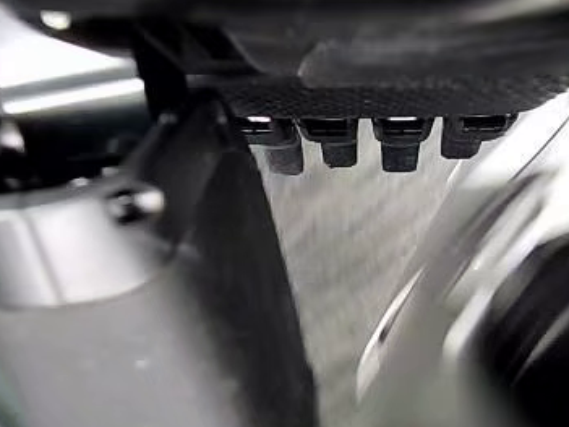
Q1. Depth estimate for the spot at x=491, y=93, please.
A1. About 7.2 cm

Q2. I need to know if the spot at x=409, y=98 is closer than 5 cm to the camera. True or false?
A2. False

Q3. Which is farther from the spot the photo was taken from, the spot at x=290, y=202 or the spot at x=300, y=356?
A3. The spot at x=290, y=202

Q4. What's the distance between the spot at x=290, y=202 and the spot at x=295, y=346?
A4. About 65.5 cm

